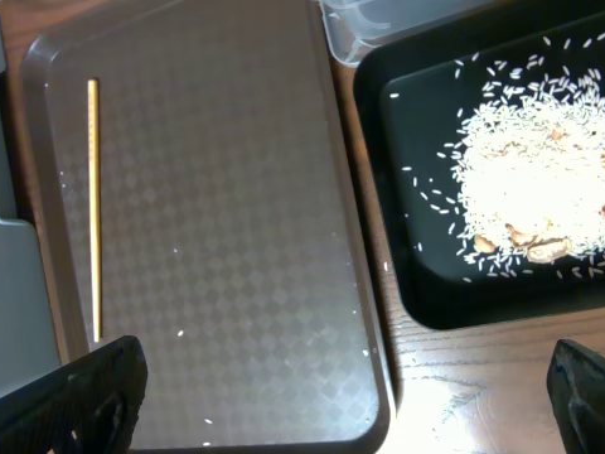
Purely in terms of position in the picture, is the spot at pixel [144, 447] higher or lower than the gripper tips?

Lower

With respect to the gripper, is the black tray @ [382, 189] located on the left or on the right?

right

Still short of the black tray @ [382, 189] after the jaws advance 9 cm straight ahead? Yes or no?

Yes

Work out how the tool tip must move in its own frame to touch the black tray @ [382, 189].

2.8 cm to the right; 2.8 cm down; 20.8 cm forward

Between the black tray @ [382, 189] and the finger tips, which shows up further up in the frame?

The black tray @ [382, 189]

